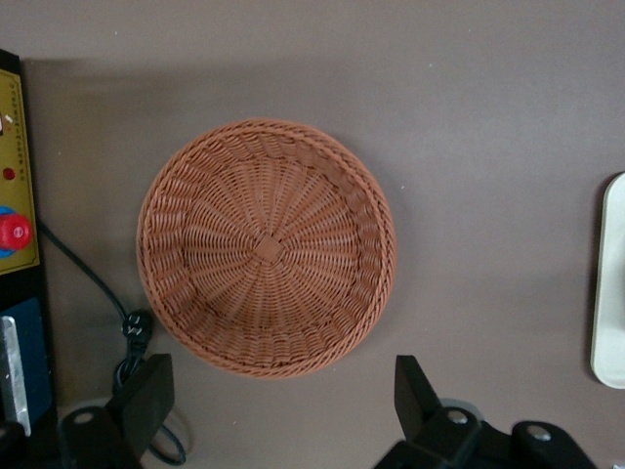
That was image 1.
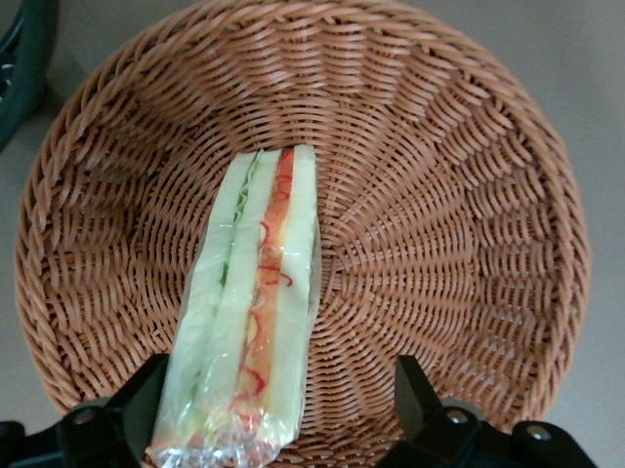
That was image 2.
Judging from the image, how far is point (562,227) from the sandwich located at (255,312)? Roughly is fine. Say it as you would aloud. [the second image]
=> six inches
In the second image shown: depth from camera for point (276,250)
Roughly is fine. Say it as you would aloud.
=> six inches
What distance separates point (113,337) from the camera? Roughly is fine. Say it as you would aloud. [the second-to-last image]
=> twenty inches
